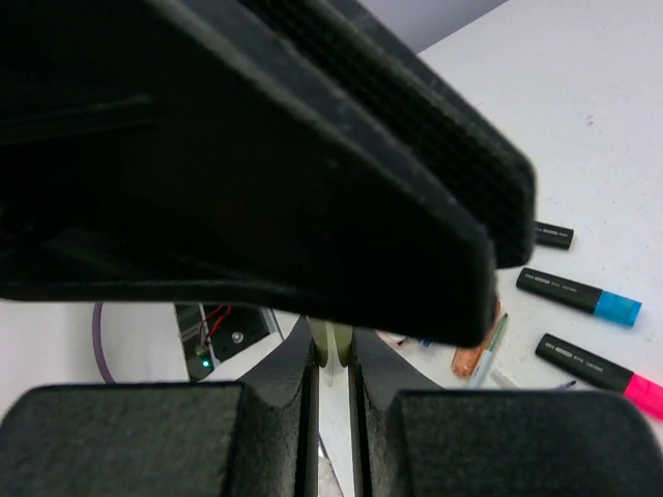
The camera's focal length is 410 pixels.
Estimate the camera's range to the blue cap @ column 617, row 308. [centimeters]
Measured from the camera, the blue cap @ column 617, row 308 is 36.4 cm away.

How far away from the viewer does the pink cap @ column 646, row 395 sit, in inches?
The distance from the camera to the pink cap @ column 646, row 395 is 12.7 in.

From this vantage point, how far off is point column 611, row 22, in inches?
From the lens, point column 611, row 22 is about 22.6 in away.

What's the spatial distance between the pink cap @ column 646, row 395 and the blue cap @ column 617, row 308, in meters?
The actual distance between the pink cap @ column 646, row 395 and the blue cap @ column 617, row 308 is close to 0.077 m.

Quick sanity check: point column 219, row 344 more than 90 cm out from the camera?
no

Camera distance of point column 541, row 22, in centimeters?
Seen from the camera, point column 541, row 22 lies at a depth of 62.4 cm.

